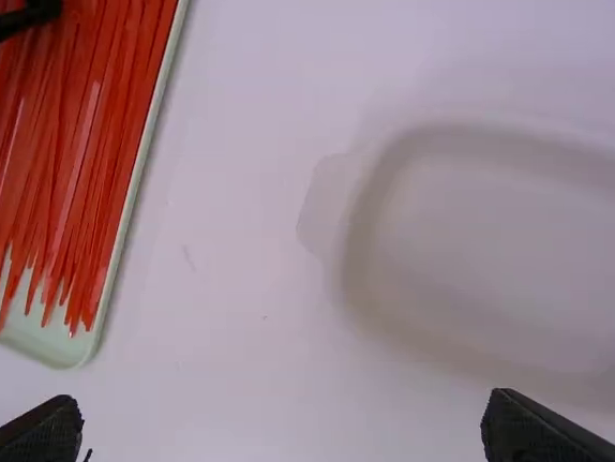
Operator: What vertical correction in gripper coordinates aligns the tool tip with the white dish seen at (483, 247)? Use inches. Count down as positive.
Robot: 1.3
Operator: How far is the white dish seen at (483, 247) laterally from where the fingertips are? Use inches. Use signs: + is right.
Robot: 4.9
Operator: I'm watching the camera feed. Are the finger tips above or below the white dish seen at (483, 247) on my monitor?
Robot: Below.
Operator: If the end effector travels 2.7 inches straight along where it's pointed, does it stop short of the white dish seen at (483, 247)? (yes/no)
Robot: Yes.
